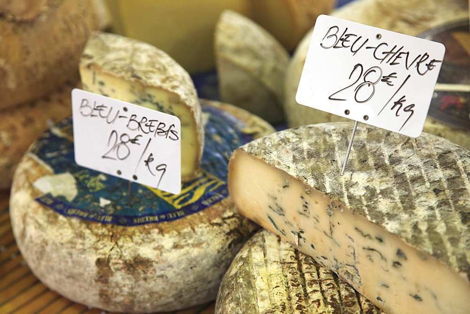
Prompt: Need the closer of the white paper card located at 370,74 and the blue-veined cheese located at 146,87 to the camera.
A) the blue-veined cheese
B) the white paper card
Response: B

Prompt: How far from the white paper card located at 370,74 is the metal skewer pin located at 349,148?
A) 6 centimeters
B) 3 centimeters
Response: A

Prompt: The printed blue label located at 142,198 further away than the metal skewer pin located at 349,148?
A) Yes
B) No
Response: A

Prompt: What distance is pixel 218,136 from the camera at?
A) 63 centimeters
B) 120 centimeters
Response: A

Prompt: Is pixel 226,78 further back in the scene than pixel 381,160?
A) Yes
B) No
Response: A

Prompt: What's the depth of pixel 442,269 in this frame?
A) 25 centimeters
B) 42 centimeters
C) 15 centimeters
Response: B

